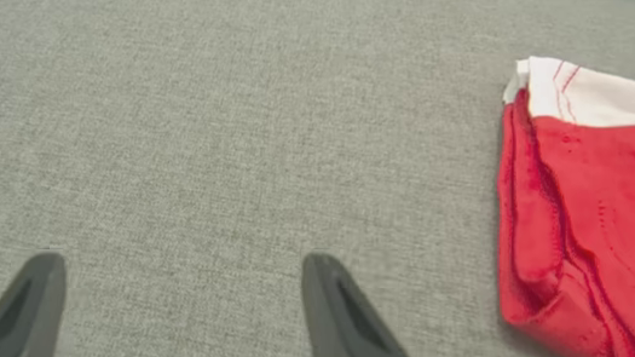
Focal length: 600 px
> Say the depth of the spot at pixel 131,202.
19.0 cm
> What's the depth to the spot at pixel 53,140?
20.6 cm
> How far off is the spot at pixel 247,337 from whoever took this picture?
16.1 cm
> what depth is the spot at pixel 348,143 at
23.2 cm
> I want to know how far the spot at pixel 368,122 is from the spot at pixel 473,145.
3.9 cm
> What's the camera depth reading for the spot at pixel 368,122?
24.4 cm
